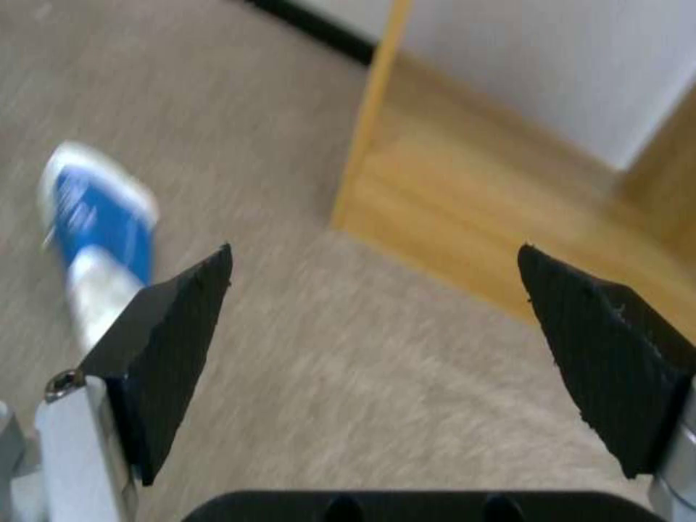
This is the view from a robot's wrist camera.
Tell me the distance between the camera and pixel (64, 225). 296mm.
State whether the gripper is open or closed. It is open.
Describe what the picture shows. A gripper with two black fingers is held over a beige carpeted floor, with a blurry blue and white object on the left and a light wooden piece of furniture against a pale wall on the right.
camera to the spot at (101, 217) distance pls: About 305mm from the camera.
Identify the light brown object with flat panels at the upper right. It looks like a piece of wooden furniture, such as the bottom of a shelf or cabinet.
